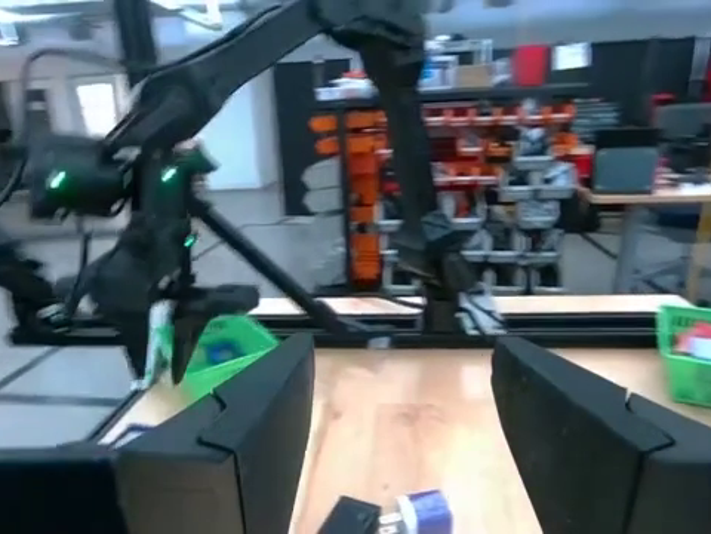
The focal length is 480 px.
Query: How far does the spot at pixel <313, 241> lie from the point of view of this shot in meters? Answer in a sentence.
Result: That's 3.82m.
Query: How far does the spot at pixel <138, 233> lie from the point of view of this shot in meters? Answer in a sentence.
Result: That's 0.40m.
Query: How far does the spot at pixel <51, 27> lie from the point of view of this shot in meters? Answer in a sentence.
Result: That's 4.60m.
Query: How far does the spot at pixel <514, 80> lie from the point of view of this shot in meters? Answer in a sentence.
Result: That's 2.08m.
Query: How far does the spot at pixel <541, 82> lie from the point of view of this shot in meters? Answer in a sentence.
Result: That's 2.05m.
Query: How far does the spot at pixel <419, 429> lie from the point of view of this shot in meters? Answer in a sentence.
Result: That's 0.47m.
